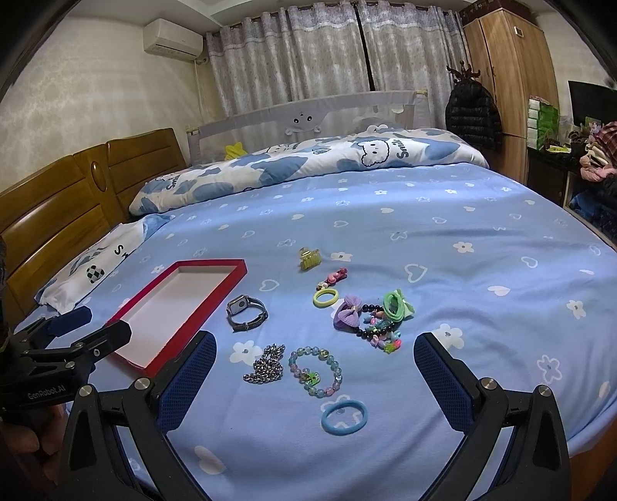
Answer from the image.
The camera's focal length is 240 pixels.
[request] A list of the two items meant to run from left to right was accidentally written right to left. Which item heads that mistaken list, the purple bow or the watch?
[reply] the purple bow
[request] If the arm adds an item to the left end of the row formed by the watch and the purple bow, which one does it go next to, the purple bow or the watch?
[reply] the watch
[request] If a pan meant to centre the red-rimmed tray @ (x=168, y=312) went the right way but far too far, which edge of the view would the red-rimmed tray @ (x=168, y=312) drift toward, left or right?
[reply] right
